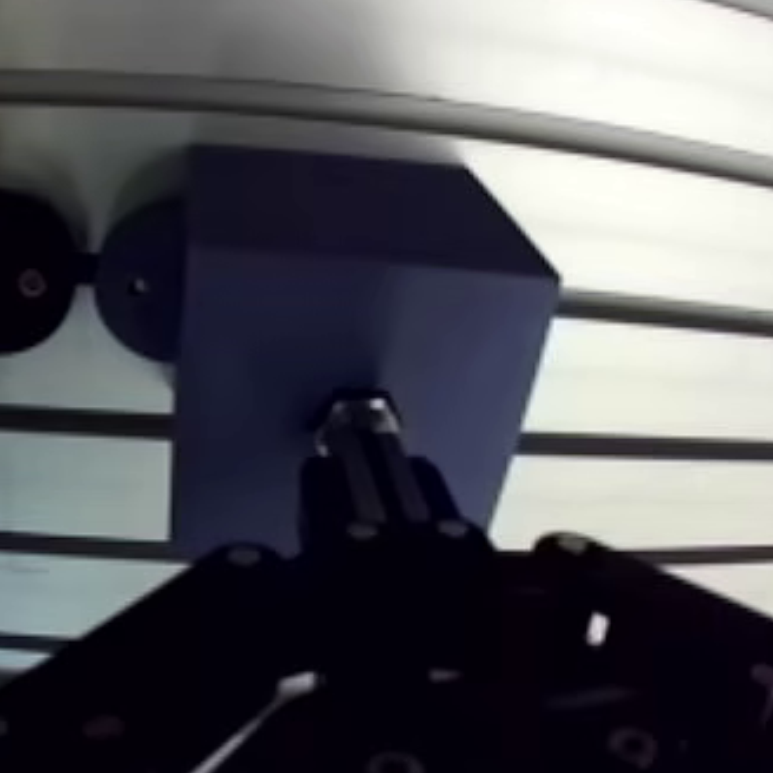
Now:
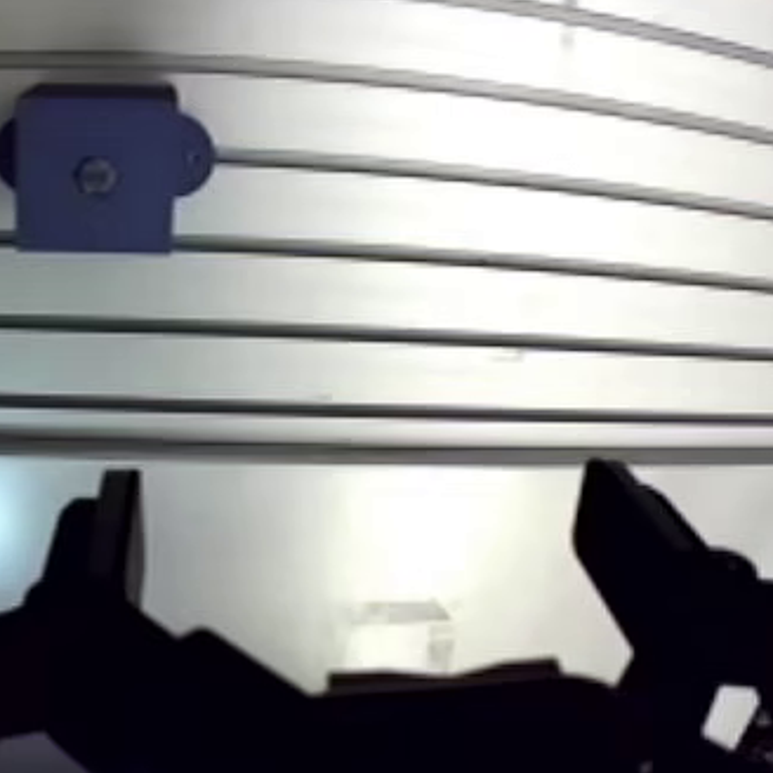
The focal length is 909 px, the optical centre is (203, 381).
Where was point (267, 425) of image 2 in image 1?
hidden
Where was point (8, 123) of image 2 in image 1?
[122, 224]
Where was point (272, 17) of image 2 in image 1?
[644, 49]
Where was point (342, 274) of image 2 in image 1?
[662, 482]
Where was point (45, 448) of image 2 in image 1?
hidden
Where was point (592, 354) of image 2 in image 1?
out of view
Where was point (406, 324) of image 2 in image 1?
[724, 542]
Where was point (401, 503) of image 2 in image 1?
hidden
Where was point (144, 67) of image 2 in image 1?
[397, 119]
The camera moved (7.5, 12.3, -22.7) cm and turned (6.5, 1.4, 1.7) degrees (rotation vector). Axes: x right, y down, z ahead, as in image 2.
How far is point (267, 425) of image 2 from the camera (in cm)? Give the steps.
Match in image 1: hidden, so can't triangulate
Estimated depth ≈ 54.8 cm
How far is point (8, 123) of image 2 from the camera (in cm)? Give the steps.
Match in image 1: (122, 224)
Lens distortion: too large to triangulate
Estimated depth ≈ 46.1 cm
